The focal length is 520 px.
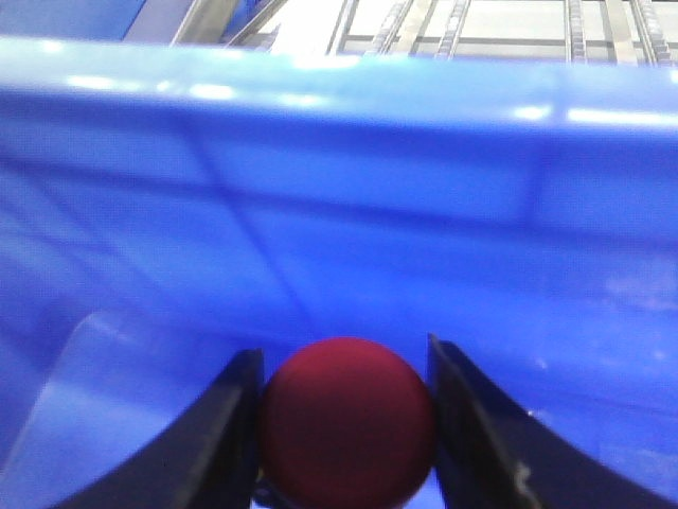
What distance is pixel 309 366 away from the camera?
0.107 m

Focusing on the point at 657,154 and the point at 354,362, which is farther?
the point at 354,362

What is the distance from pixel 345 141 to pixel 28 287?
0.194 meters

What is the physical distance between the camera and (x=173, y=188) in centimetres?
13.7

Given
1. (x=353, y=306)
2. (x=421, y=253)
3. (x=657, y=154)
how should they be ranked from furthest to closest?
(x=353, y=306)
(x=421, y=253)
(x=657, y=154)

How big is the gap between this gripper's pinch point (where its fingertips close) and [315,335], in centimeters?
10.7

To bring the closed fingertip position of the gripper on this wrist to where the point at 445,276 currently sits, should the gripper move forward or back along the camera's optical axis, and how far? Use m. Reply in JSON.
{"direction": "forward", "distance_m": 0.024}

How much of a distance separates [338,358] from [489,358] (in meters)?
0.099

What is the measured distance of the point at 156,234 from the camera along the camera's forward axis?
167mm

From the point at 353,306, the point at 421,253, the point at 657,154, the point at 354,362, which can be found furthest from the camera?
the point at 353,306

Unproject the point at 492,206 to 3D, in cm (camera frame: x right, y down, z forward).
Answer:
(3.1, -0.8, 10.9)

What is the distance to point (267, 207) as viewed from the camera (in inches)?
5.26

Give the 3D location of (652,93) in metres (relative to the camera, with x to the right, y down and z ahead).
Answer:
(0.050, -0.024, 0.086)

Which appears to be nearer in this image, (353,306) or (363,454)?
(363,454)

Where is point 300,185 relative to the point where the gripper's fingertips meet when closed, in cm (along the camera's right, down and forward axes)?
(-1.1, -4.5, 0.3)

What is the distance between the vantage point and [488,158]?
97 millimetres

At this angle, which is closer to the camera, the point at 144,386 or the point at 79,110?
the point at 79,110

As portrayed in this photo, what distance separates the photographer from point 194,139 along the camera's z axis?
11.6 cm

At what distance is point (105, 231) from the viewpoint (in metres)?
0.175

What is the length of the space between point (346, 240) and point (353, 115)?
0.153ft

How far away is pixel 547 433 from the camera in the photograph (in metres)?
0.079

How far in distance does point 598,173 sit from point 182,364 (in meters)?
0.209

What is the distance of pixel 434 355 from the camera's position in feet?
0.353

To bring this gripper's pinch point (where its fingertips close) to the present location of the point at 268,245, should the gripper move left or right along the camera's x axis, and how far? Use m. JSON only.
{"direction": "left", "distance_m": 0.023}

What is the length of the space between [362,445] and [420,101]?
0.065 meters

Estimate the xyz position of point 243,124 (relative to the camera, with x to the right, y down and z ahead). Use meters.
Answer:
(-0.021, -0.024, 0.107)
